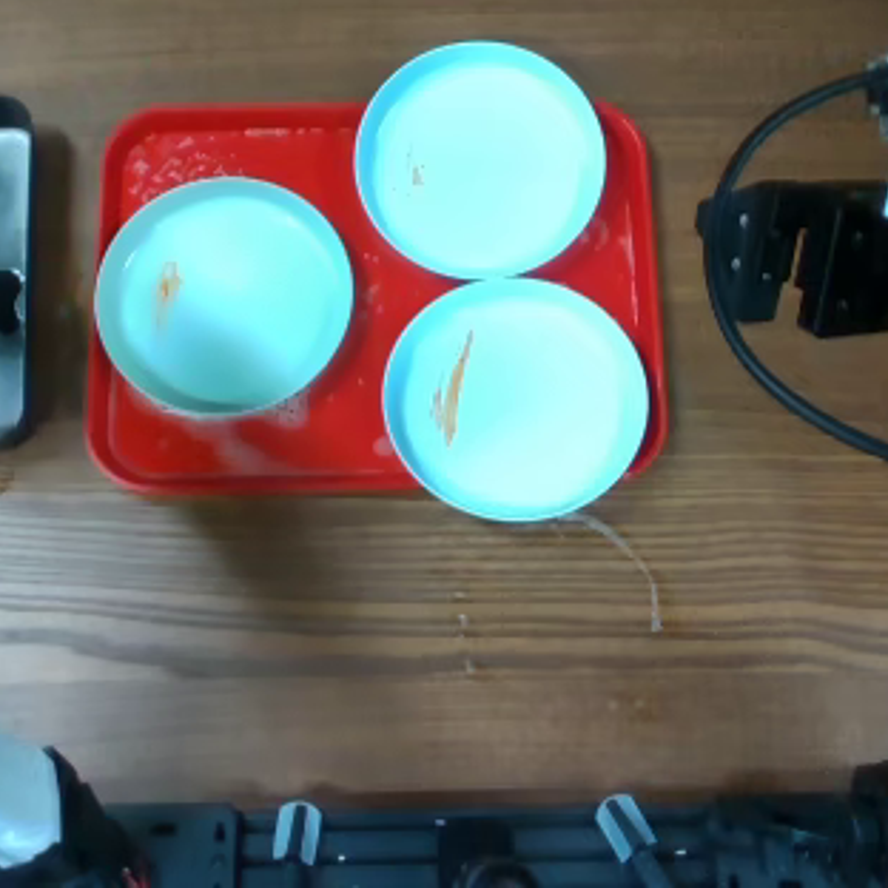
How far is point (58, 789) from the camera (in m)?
0.689
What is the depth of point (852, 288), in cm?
58.8
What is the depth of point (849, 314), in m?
0.594
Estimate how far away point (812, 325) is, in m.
0.591
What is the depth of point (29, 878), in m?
0.678
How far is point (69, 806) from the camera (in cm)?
69.9
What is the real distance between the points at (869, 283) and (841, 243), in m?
0.027
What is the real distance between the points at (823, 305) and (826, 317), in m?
0.006
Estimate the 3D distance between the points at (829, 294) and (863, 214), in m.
0.038
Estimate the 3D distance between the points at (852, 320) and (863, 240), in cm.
3.8
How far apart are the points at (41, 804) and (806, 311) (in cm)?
45.2
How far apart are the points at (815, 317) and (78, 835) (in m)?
0.468
